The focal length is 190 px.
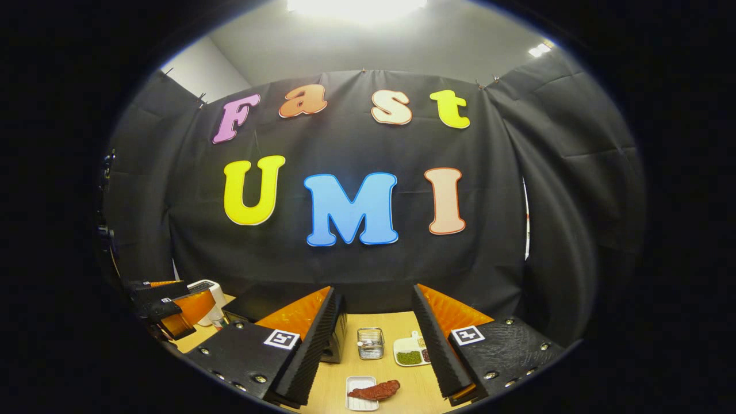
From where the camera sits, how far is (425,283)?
2.150 feet

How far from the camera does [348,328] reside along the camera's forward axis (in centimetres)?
53.4

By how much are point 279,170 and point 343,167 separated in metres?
0.256

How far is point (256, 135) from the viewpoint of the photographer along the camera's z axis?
25.13 inches

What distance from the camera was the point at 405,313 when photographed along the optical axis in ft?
2.021

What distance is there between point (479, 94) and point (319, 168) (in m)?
1.020

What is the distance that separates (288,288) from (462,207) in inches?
29.00

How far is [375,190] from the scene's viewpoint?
2.198ft

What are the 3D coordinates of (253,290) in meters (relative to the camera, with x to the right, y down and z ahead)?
(-0.389, 0.302, 0.479)

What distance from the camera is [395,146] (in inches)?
26.87

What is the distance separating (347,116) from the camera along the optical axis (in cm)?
67.7

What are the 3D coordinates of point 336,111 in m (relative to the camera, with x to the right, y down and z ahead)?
(-0.138, -0.484, 0.675)

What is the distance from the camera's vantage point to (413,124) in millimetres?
694

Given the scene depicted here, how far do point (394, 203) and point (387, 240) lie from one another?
15.5cm

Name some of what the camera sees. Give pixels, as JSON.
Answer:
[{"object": "small white tray", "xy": [359, 403]}]
